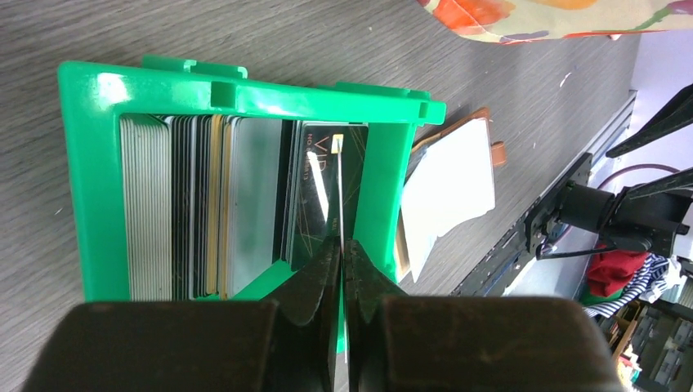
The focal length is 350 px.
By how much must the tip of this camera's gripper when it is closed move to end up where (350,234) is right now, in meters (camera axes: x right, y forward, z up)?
(0.006, 0.088, -0.007)

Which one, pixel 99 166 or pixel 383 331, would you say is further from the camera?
pixel 99 166

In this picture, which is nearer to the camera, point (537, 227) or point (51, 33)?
point (51, 33)

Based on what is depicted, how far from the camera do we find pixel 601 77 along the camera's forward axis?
51.3 centimetres

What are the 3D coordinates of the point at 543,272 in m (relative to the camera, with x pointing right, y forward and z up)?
(0.345, 0.614, -0.130)

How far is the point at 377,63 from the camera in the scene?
23.0 centimetres

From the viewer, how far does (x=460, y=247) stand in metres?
0.388

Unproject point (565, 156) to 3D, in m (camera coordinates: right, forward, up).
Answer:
(0.327, 0.521, 0.062)

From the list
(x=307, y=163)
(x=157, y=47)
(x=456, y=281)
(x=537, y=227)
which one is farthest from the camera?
(x=537, y=227)

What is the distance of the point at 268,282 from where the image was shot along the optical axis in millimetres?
193

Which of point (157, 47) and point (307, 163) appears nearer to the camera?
point (157, 47)

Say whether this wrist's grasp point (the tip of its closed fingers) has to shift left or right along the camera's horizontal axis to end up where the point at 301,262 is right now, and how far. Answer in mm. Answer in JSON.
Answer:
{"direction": "left", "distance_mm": 24}

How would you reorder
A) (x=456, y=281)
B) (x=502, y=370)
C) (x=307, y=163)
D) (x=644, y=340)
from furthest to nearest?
1. (x=644, y=340)
2. (x=456, y=281)
3. (x=307, y=163)
4. (x=502, y=370)

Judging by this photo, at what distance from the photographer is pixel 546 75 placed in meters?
0.395

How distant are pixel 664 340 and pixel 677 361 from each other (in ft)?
0.661

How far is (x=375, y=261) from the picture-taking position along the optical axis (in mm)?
232

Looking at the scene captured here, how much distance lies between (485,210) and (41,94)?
12.77 inches

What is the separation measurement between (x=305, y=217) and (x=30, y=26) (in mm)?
137

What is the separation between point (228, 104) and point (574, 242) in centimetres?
75.5

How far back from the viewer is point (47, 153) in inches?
5.32

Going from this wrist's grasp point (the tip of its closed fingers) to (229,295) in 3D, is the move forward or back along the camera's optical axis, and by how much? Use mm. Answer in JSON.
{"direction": "forward", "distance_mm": 27}

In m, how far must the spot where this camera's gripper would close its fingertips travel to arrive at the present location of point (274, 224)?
0.056

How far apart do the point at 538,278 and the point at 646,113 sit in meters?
0.392

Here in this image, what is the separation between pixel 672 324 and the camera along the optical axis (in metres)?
3.554

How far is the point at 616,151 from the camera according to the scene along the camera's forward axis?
24.6 centimetres

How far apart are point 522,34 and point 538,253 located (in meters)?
0.472

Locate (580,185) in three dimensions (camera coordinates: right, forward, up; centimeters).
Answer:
(35.0, 52.2, 1.9)
